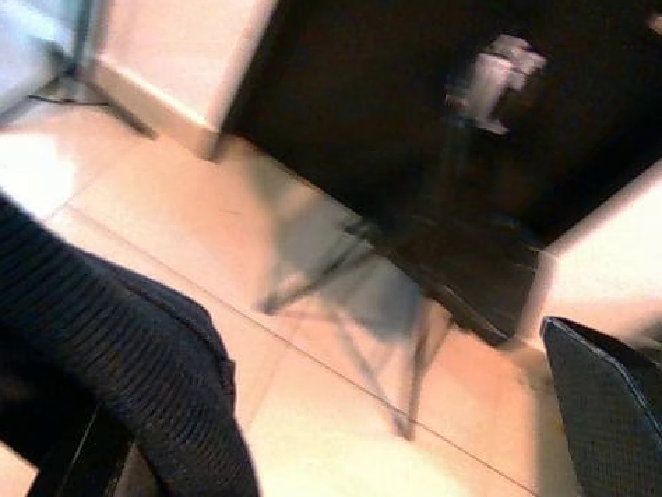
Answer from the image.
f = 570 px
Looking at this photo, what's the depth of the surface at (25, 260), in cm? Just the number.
6.6
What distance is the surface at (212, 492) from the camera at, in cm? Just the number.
8.0
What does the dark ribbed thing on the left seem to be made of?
It seems to be made of knitted fabric.
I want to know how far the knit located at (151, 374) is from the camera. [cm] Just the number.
7.1
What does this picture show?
It is a blurry, tilted view of a room with a pale floor, a dark door-like panel with a stand in front of it, and dark items at the left and right edges.
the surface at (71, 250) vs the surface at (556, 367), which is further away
surface at (556, 367)
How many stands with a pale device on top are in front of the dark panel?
There is one.
